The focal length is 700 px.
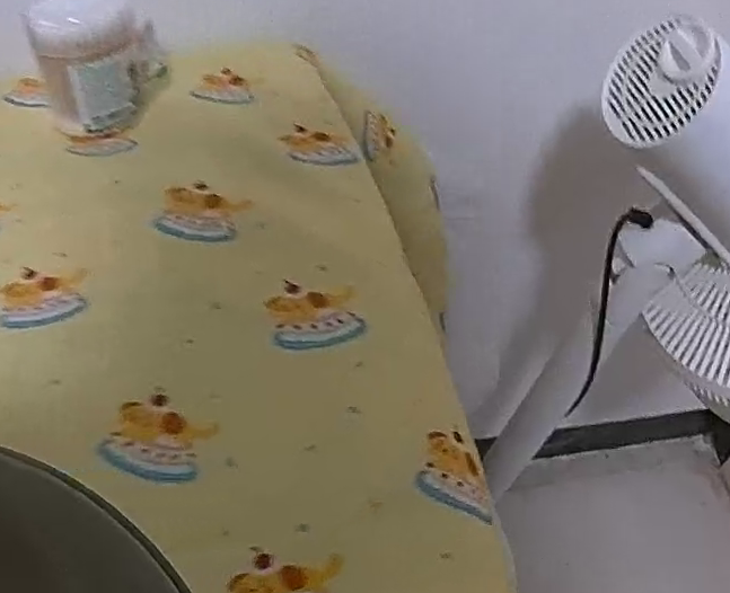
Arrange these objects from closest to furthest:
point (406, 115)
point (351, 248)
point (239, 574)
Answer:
point (239, 574)
point (351, 248)
point (406, 115)

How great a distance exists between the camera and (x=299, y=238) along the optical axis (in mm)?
312

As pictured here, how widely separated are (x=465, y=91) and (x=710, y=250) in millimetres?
209

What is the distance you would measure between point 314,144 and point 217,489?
0.20 m

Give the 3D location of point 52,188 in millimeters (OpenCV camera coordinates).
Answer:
(-151, -59, 320)

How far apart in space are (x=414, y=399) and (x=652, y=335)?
0.970 feet

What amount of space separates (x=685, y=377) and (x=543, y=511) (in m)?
0.65

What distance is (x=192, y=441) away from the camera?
240mm

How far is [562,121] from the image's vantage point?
55.8 cm

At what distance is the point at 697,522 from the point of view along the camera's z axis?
106.3cm

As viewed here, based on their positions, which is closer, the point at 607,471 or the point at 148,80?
the point at 148,80

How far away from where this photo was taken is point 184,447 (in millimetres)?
238

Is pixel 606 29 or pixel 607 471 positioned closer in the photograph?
pixel 606 29

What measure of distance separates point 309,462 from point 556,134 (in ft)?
1.39

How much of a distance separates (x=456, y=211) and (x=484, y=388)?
1.001ft

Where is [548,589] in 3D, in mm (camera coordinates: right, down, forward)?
(295, 413, 956)

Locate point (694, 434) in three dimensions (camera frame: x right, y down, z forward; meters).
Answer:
(0.619, 0.212, 1.167)

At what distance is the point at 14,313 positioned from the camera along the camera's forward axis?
0.27 metres

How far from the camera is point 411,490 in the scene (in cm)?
24.0

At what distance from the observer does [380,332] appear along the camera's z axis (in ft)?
0.93

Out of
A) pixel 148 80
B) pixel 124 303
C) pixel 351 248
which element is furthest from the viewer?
pixel 148 80

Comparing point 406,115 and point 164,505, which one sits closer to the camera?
point 164,505

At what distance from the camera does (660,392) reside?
1.04m
